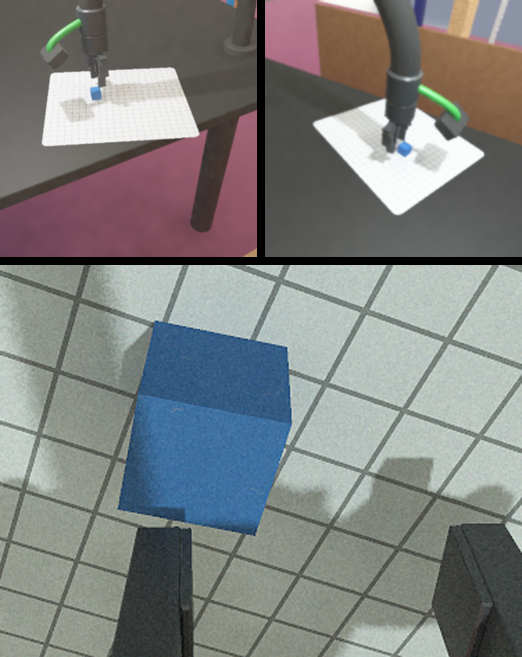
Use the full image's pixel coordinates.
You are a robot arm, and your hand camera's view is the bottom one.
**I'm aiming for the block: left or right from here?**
left

